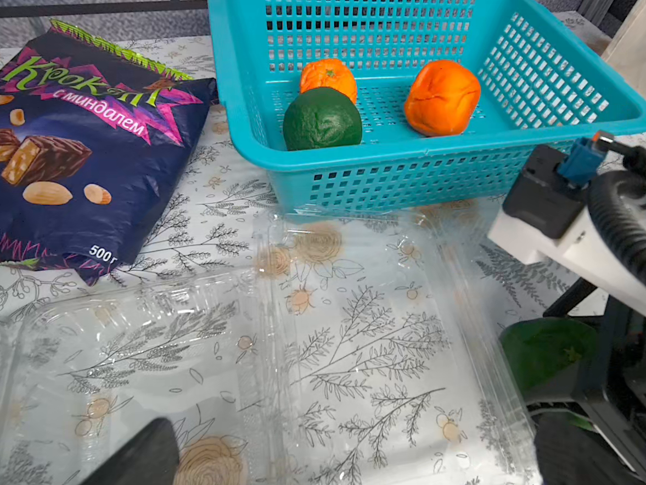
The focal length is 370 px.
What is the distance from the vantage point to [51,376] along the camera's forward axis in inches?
9.73

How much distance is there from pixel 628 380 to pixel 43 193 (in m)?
0.342

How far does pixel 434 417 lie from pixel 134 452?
0.207 meters

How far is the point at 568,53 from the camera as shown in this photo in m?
0.349

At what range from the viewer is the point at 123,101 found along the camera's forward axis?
0.294 m

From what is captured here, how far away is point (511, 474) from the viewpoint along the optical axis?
232mm

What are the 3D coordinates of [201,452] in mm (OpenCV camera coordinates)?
(-70, 114, 230)

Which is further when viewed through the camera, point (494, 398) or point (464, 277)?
point (464, 277)

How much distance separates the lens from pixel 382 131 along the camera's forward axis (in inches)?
15.37

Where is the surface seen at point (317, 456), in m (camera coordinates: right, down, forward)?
(-0.002, 0.121, 0.232)

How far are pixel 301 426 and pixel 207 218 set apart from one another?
0.563 ft

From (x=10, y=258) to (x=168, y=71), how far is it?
208 mm

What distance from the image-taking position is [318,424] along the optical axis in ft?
0.793

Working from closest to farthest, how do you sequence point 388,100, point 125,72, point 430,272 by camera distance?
point 430,272 → point 125,72 → point 388,100

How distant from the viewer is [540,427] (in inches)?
3.56

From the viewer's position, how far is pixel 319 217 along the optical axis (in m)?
0.317

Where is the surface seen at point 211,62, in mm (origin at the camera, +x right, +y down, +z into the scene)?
(-130, -200, 439)

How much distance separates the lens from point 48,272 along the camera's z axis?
28.4 cm

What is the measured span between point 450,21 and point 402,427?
1.351ft

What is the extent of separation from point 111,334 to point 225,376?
8.2 centimetres

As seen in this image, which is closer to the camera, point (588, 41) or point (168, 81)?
point (168, 81)

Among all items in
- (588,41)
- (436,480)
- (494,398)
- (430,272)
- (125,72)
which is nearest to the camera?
(436,480)

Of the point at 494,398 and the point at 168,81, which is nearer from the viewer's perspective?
the point at 494,398
